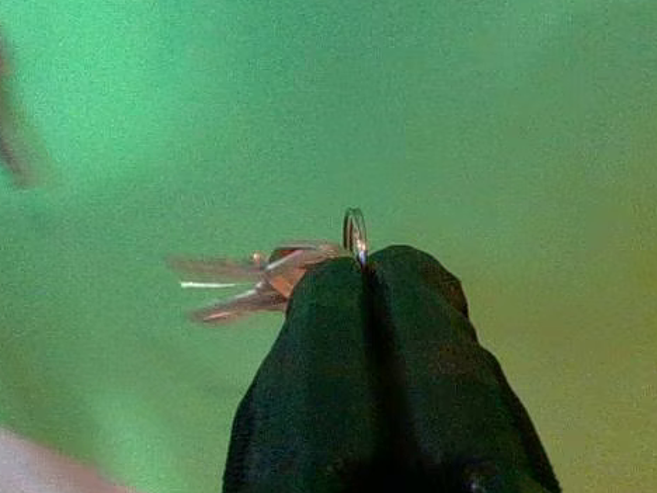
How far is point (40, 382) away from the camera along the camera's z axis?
0.275m

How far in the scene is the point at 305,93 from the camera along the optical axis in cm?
11.8

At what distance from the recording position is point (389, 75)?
0.108 m

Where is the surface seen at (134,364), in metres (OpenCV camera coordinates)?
(-0.074, 0.045, 0.217)

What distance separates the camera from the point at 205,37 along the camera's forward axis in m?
0.121

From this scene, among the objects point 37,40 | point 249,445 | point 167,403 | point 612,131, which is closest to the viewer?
point 249,445

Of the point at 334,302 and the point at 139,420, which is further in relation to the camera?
the point at 139,420

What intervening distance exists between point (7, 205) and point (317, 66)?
13.9cm

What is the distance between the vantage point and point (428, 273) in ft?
0.292

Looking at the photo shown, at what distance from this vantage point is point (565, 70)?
0.094 meters

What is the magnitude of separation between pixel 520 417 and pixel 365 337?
0.067 feet

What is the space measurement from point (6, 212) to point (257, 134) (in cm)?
12.1

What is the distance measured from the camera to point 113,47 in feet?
0.440

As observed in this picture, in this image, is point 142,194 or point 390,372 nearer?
point 390,372

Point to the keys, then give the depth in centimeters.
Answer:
[268, 274], 12.2 centimeters

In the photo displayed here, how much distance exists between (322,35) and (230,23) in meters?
0.021

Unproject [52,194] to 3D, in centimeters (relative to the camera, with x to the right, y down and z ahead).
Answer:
(-8.8, -1.7, 17.8)

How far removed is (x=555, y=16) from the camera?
0.295 ft
